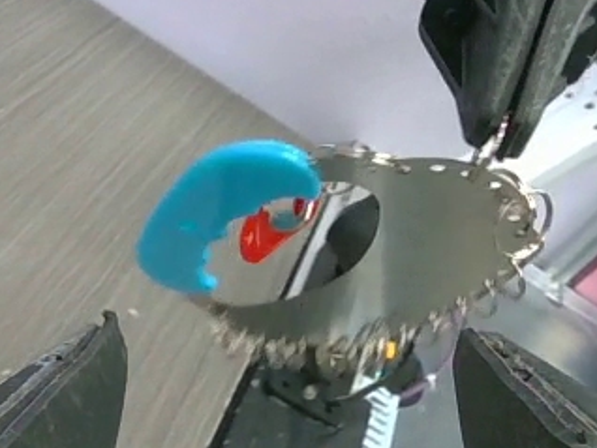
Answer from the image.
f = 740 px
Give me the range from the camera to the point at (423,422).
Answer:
Roughly 0.632 meters
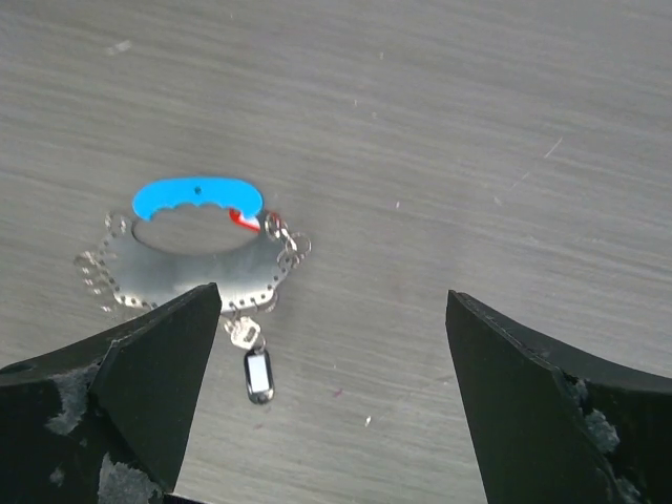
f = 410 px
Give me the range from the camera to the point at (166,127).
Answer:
Roughly 0.384 meters
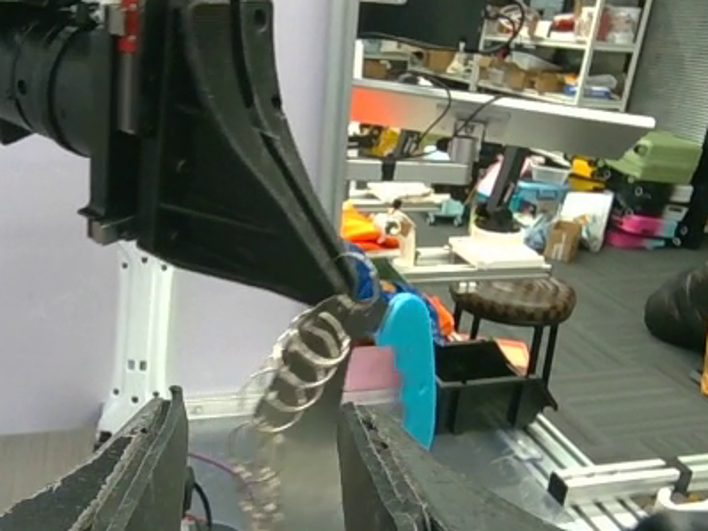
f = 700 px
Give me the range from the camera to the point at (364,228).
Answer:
Roughly 1.481 meters
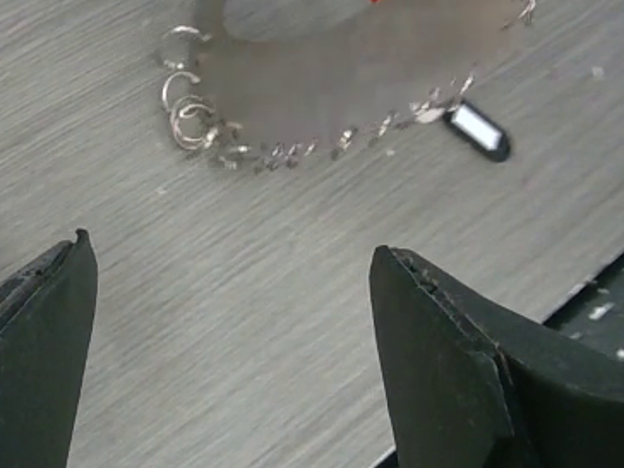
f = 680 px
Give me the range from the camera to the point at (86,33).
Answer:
Roughly 0.311 meters
